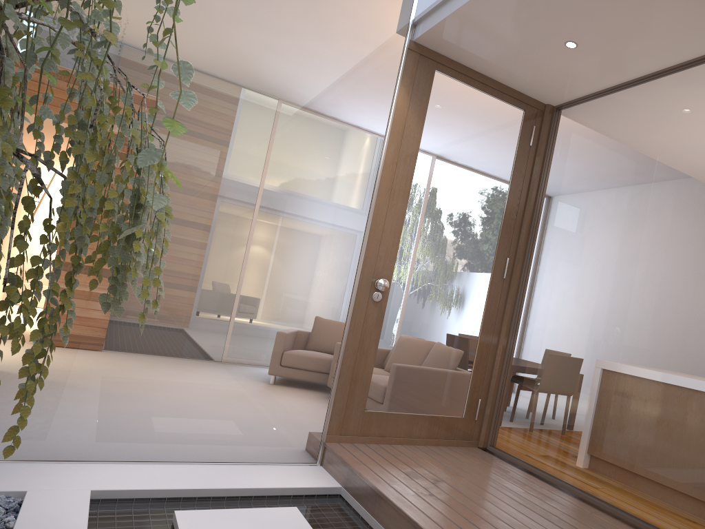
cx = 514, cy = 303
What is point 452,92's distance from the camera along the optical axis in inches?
147

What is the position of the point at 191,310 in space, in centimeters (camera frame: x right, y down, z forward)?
(-166, 3, 297)

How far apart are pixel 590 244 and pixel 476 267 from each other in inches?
32.2

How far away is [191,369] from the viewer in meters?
2.99

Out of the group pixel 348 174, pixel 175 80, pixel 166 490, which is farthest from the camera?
pixel 348 174

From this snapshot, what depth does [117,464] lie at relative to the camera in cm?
282

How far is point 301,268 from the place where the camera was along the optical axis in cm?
326

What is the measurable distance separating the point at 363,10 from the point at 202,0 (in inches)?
33.3

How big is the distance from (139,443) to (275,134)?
1717 mm

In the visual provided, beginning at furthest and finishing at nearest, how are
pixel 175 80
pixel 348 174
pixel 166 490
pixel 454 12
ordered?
pixel 348 174, pixel 454 12, pixel 175 80, pixel 166 490

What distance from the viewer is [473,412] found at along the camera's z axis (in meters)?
3.98

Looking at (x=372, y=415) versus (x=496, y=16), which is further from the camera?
(x=372, y=415)

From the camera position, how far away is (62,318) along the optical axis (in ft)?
8.77

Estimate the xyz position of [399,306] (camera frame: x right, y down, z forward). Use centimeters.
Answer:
(-72, 2, 363)

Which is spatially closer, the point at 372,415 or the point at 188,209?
the point at 188,209

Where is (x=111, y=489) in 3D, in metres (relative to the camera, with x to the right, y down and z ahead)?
(-1.73, 0.80, 2.51)

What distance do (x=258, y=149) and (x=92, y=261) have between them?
2.00 meters

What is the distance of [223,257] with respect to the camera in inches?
119

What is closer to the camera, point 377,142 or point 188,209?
point 188,209

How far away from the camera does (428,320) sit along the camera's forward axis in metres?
3.75

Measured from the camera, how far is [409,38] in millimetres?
3524

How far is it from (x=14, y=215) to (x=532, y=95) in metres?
3.42

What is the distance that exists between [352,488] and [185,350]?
1.12 meters
